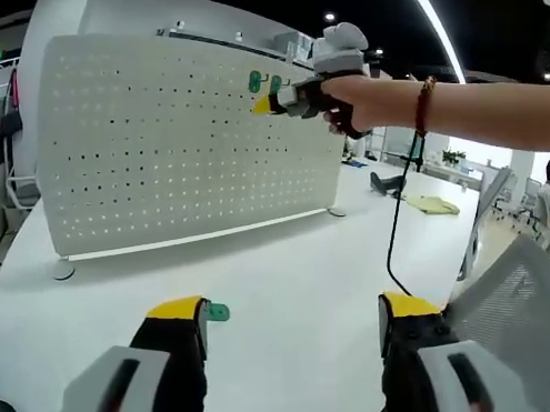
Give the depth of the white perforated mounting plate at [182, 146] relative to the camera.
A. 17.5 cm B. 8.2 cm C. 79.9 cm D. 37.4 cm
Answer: D
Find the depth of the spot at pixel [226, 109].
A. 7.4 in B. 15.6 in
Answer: B
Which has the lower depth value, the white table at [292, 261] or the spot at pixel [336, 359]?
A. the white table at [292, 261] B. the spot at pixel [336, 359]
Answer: B
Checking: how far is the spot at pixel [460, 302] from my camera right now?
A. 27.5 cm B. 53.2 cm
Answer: A
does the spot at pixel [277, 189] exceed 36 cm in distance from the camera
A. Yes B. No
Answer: A
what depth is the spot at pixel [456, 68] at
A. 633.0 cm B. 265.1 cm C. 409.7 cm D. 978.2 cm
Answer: B
